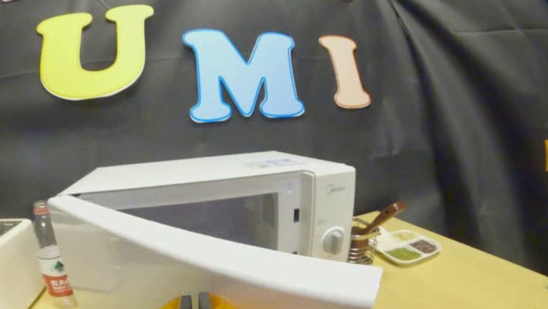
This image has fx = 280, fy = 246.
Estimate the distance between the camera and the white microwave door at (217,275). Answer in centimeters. 13.0 cm
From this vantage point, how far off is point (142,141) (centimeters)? 66.7 cm
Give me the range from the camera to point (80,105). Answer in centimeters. 57.4 cm
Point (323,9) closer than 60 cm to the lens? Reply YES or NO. NO
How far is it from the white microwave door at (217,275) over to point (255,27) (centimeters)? 88.4 cm
